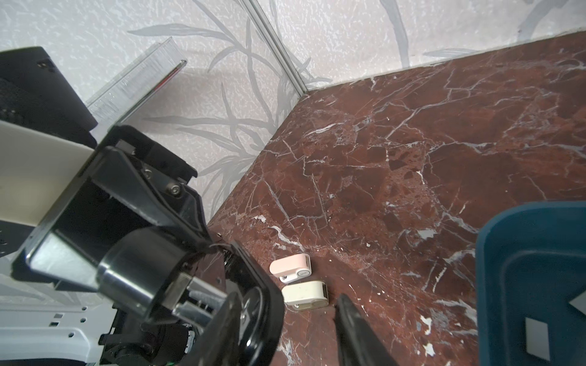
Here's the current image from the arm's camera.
- pixel x=483, y=182 distance from lens (inches): 10.8
- pixel x=483, y=182 ↔ pixel x=507, y=23 distance (inches): 12.8
- pixel x=507, y=23 distance from lens (inches): 14.9
- greater camera distance (pixel x=474, y=84, pixel x=483, y=164): pixel x=474, y=84
- measured depth of pixel x=389, y=265 (inches): 11.2
- pixel x=149, y=313 depth estimate (inches): 3.2
- camera range to pixel x=169, y=155 (inches): 6.1
